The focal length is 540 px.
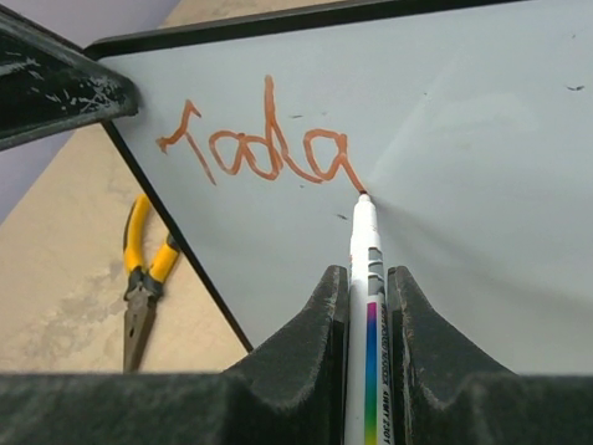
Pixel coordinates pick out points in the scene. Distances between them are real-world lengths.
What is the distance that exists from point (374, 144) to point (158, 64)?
0.266 feet

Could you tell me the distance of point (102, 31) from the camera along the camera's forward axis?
24.85 inches

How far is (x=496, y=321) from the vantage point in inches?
8.76

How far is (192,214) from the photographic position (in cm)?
24.8

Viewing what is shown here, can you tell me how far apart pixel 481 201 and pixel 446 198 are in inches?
0.49

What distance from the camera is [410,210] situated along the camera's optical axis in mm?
199

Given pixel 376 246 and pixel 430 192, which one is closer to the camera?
pixel 376 246

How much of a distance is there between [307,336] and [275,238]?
0.133m

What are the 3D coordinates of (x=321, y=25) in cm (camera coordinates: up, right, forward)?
(6.0, 0.8, 16.4)

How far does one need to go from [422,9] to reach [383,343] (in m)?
0.095

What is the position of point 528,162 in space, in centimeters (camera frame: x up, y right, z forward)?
(2.0, 7.5, 16.6)

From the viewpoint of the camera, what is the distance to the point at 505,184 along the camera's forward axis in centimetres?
17.5

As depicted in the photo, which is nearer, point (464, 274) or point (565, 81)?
point (565, 81)

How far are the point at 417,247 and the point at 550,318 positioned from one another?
0.063 meters

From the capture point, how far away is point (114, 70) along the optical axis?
0.680ft

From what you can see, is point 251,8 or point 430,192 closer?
point 430,192

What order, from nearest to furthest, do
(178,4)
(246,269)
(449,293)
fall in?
(449,293)
(246,269)
(178,4)

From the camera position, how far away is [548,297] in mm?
202

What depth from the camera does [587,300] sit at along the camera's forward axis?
0.195 m

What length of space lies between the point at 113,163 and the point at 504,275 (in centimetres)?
43.8

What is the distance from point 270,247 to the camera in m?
0.246

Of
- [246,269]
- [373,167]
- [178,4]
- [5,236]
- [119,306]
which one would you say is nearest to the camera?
[373,167]

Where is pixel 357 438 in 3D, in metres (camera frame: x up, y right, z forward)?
(-0.036, 0.010, 0.090)
